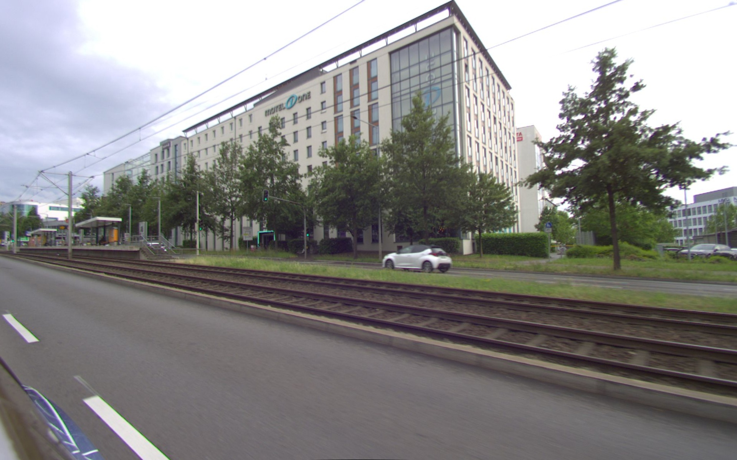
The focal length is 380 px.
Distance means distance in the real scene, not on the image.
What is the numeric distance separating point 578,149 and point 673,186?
5258 millimetres

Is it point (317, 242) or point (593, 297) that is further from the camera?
point (317, 242)

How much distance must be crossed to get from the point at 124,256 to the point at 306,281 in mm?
28369

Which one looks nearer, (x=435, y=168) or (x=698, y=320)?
(x=698, y=320)

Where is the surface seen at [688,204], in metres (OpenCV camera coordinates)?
(15.60, -1.13, 18.36)

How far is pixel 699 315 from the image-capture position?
760 centimetres

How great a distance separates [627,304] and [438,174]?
60.5 feet

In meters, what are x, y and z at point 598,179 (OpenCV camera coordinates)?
(12.04, -2.47, 19.58)

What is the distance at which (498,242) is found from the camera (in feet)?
127

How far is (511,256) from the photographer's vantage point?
3818 cm

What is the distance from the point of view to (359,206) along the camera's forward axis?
29.9 meters

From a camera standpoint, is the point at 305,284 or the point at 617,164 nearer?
the point at 305,284

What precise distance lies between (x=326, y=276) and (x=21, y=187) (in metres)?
30.7

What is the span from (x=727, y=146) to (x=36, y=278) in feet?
98.9

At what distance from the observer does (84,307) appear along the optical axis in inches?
326

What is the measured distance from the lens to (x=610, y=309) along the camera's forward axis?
8.56m

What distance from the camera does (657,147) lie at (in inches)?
779

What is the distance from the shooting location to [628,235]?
4309cm

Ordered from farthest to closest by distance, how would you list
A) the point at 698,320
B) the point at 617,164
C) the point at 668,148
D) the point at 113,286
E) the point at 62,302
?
the point at 668,148 > the point at 617,164 > the point at 113,286 > the point at 62,302 > the point at 698,320

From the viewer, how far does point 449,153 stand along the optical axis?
25.4 meters

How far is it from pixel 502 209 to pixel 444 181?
745 centimetres

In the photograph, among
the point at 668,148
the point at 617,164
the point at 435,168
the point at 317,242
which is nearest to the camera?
the point at 617,164

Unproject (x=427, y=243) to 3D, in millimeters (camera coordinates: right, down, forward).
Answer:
(5795, 1255, 34207)
